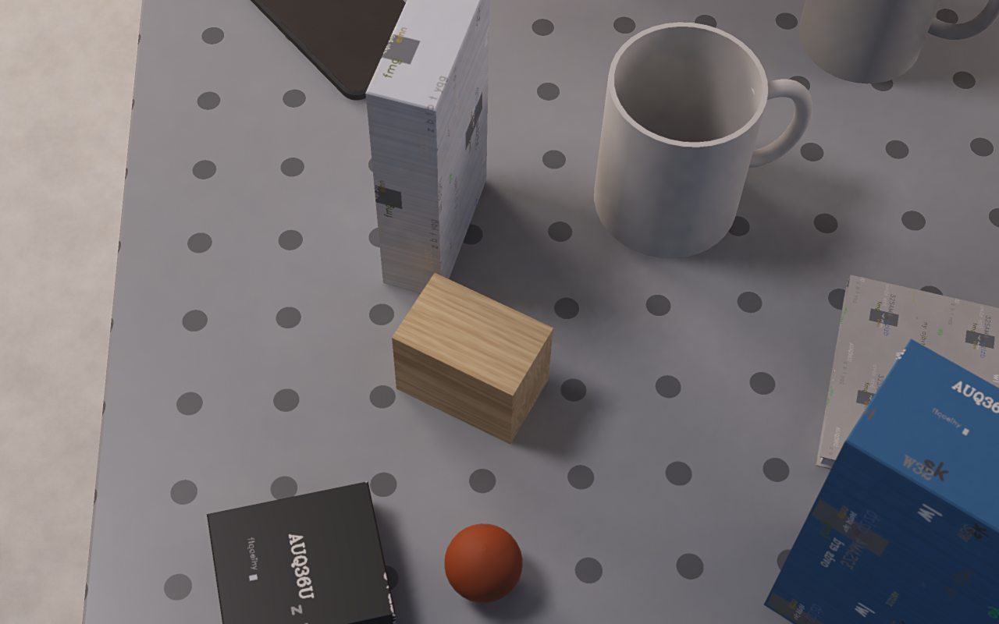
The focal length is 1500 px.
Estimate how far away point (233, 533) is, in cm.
75.7
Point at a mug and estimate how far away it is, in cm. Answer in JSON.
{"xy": [684, 104], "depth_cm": 88.6}
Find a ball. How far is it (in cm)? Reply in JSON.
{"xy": [483, 563], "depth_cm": 73.9}
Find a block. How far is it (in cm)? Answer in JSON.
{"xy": [472, 357], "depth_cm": 77.7}
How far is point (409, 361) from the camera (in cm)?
79.5
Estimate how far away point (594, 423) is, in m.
0.82
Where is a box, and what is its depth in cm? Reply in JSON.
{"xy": [429, 136], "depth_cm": 73.2}
